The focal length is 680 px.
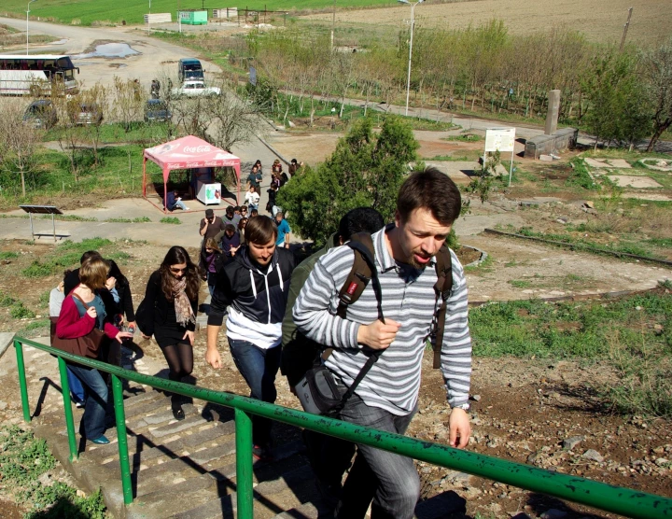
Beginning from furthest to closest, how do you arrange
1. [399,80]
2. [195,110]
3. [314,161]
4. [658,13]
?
[658,13], [399,80], [314,161], [195,110]

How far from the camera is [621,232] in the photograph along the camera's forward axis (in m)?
16.9

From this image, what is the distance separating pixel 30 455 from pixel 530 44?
156ft

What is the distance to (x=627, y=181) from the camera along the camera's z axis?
932 inches

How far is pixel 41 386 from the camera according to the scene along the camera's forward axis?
6809mm

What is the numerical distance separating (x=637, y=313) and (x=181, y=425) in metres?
7.14

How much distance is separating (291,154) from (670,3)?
66011 mm

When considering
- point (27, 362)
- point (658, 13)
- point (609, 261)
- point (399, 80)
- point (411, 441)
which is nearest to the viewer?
point (411, 441)

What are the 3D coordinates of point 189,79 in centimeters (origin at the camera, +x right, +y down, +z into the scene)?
(-808, -994, 3759)

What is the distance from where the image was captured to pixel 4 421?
6.04 metres

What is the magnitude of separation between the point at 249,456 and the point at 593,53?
52.4 metres

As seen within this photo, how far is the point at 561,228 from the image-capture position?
17.7 meters

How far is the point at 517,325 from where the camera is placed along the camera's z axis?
941 centimetres

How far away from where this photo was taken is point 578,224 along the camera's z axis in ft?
59.8

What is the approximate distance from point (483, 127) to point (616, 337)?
1264 inches

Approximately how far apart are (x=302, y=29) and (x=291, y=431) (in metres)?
67.5

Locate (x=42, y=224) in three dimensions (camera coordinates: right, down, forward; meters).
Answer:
(-7.13, -0.85, 16.50)

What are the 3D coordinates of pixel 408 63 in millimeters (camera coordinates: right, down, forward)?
(4516, -12265, 42406)

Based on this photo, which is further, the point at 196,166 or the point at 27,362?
the point at 196,166

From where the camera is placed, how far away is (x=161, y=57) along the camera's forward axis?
54.3 m

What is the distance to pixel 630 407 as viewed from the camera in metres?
5.76

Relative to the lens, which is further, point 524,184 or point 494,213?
point 524,184

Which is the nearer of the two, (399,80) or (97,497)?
(97,497)
